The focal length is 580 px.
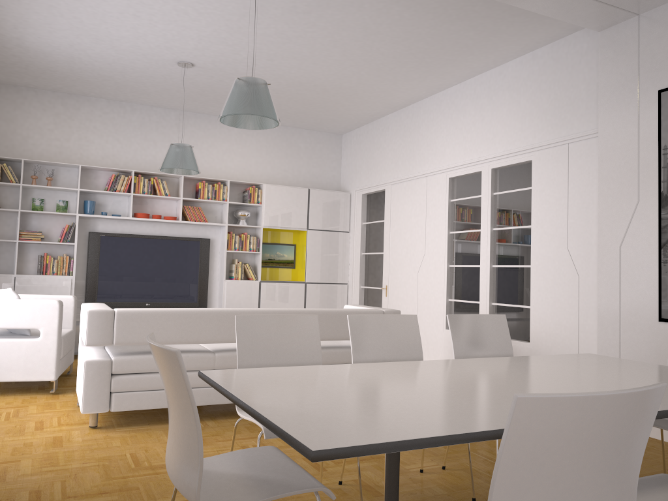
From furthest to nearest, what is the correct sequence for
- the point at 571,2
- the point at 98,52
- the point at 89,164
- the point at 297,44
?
the point at 89,164, the point at 98,52, the point at 297,44, the point at 571,2

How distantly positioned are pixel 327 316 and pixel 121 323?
64.5 inches

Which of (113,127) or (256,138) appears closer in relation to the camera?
(113,127)

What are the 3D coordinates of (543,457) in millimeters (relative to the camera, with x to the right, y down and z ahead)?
(448, 468, 1234)

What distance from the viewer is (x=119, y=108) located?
8.22 meters

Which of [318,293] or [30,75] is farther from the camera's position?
[318,293]

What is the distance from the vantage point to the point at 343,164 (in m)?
9.69

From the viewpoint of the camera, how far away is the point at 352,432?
1605 mm

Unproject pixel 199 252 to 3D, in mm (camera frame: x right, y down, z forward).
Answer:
(-1972, 201, 8466)

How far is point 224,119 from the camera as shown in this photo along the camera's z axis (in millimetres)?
4331

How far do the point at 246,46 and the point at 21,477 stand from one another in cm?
448

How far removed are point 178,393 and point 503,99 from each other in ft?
17.9

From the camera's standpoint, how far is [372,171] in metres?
8.80

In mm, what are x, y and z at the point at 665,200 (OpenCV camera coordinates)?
(2503, -285, 4364)

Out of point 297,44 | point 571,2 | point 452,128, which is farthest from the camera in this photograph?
point 452,128

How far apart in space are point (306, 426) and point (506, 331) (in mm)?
2436

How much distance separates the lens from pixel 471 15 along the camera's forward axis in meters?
5.17

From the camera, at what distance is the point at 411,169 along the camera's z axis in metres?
7.83

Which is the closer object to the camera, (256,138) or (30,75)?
(30,75)

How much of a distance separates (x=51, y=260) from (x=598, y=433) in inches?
295

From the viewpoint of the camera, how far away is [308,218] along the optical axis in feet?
29.6

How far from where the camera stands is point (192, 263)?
8.42 m

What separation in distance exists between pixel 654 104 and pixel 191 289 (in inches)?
246
